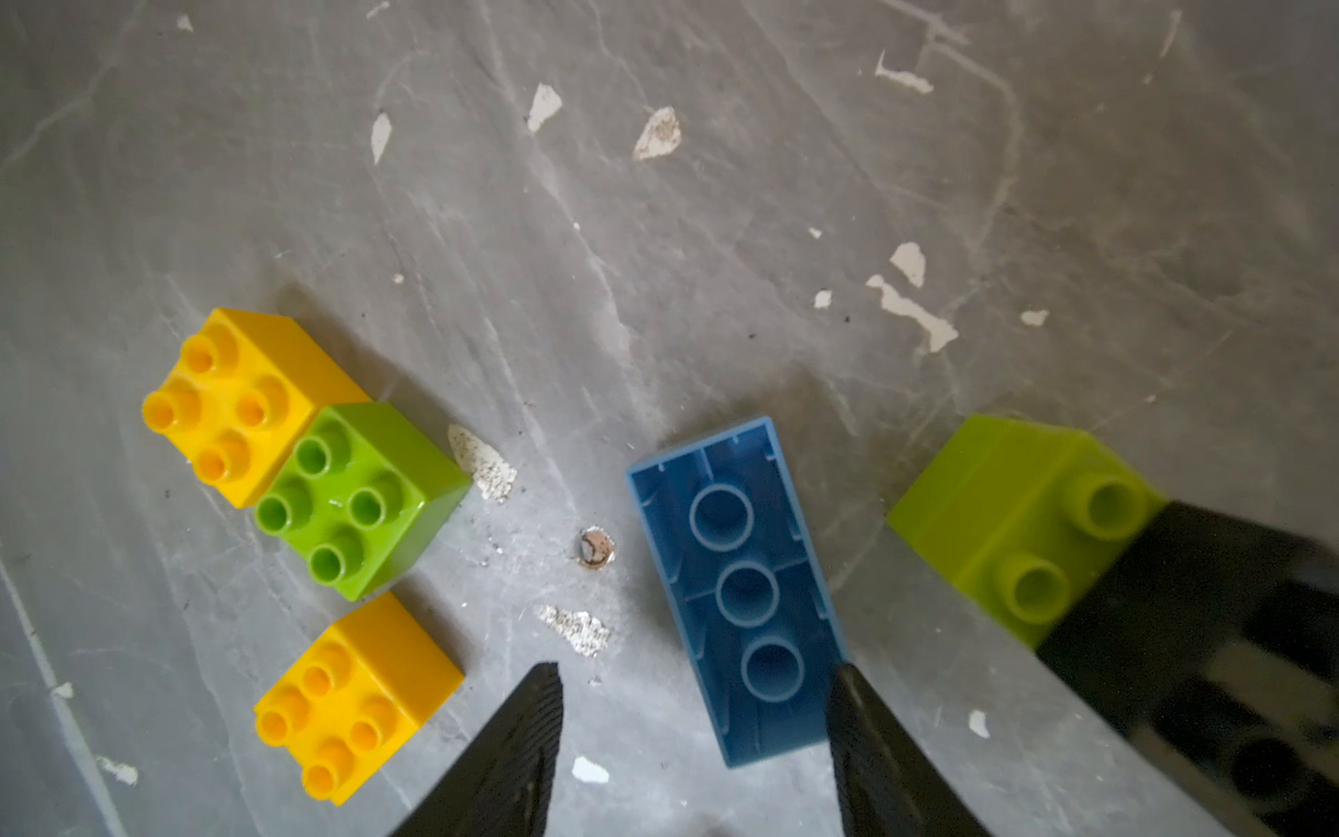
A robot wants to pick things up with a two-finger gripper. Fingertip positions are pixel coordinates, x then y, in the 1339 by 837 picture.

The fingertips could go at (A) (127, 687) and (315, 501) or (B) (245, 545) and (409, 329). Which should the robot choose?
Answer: B

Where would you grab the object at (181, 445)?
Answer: [[228, 540], [431, 331]]

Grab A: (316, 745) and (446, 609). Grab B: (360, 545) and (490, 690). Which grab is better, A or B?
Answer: A

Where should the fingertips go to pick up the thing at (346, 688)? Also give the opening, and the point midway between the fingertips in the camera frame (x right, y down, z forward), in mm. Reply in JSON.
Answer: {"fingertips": [[309, 618], [447, 746]], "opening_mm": 50, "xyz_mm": [-83, 66, 127]}

